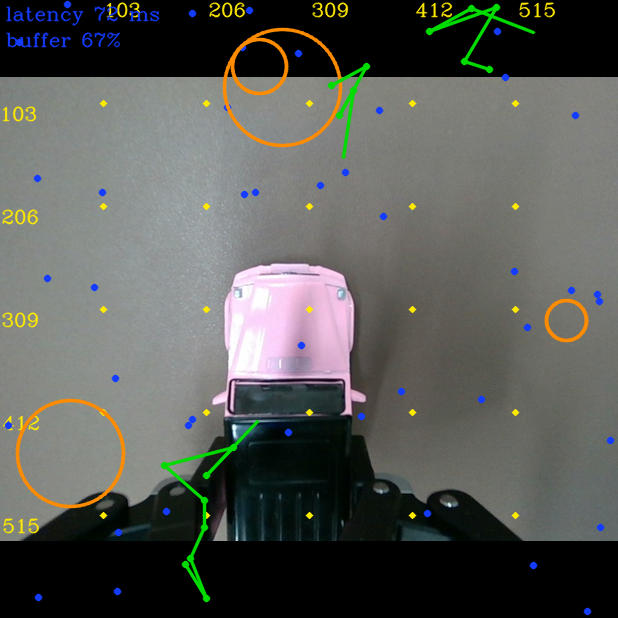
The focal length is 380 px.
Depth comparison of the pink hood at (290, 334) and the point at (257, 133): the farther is the point at (257, 133).
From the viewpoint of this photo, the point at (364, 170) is 16.5 centimetres away.
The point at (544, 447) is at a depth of 18.4 centimetres.
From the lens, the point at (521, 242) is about 17.2 centimetres away.
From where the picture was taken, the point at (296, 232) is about 16.7 centimetres away.
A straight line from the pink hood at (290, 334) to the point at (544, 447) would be 14.6 centimetres long.
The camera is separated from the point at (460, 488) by 18.4 centimetres.
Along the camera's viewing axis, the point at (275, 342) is 13.4 centimetres out.
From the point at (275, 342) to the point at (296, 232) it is 5.7 centimetres.
